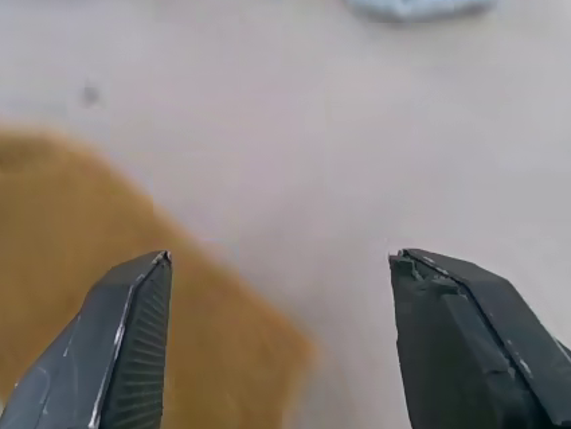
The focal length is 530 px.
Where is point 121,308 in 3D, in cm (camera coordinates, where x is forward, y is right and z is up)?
(7.1, -2.3, -1.3)

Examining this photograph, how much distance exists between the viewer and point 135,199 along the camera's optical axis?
0.586ft

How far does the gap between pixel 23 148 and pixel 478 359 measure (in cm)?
16.6

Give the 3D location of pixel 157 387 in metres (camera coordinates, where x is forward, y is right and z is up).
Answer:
(0.081, -0.020, -0.027)

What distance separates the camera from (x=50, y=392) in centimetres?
6.0

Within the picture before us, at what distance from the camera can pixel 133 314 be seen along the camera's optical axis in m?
0.071

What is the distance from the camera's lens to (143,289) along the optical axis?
77mm

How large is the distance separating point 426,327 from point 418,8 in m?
0.229

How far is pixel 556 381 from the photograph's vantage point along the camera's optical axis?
0.065 meters

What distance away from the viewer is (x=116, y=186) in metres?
0.180

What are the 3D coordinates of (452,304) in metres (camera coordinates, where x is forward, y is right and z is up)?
(0.076, 0.023, -0.012)

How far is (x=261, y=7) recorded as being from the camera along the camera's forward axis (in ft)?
0.909

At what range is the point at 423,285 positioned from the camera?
0.086 meters

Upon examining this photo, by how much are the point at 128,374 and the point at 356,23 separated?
254 millimetres

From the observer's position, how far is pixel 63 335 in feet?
0.222
